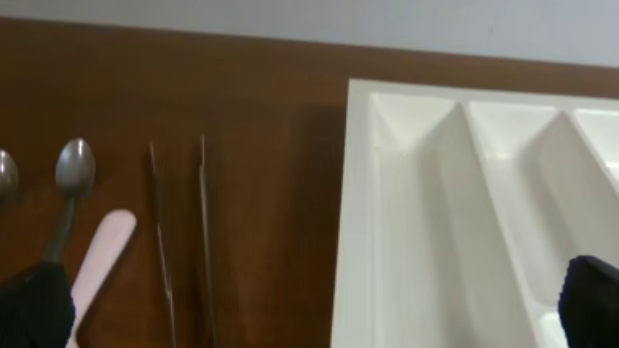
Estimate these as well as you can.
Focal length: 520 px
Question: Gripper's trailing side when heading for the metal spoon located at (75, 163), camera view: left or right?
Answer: right

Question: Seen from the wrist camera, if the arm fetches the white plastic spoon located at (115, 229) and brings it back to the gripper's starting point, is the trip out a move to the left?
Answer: yes

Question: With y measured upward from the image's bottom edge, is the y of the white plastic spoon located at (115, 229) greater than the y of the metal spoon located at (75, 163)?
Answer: no

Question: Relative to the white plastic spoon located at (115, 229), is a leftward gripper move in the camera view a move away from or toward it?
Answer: toward

